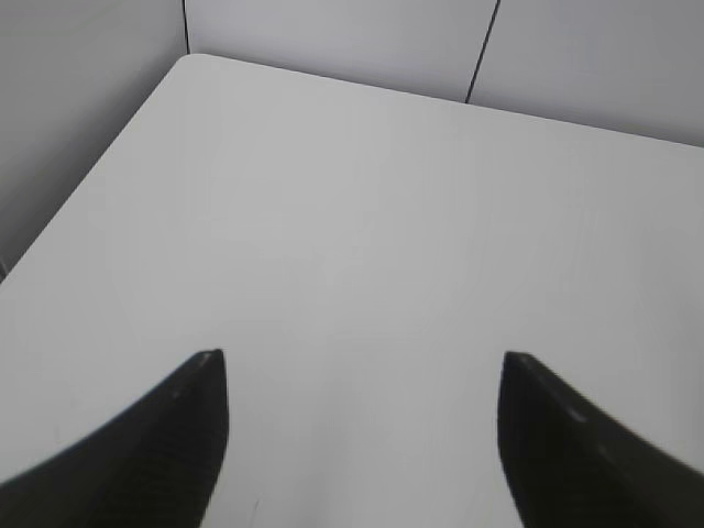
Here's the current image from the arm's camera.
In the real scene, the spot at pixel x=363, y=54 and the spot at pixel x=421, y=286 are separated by 35.1 centimetres, point to point.
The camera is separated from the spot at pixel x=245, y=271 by 45.6 centimetres.
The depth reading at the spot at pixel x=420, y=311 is 45.3 centimetres.
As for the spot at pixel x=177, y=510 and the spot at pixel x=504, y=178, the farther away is the spot at pixel x=504, y=178.
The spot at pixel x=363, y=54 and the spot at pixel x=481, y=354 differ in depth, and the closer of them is the spot at pixel x=481, y=354.
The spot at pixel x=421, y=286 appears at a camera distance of 47.4 centimetres.
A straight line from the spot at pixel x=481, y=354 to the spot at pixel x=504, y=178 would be 24.7 centimetres long.
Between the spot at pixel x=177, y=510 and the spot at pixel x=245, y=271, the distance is 36.7 centimetres.
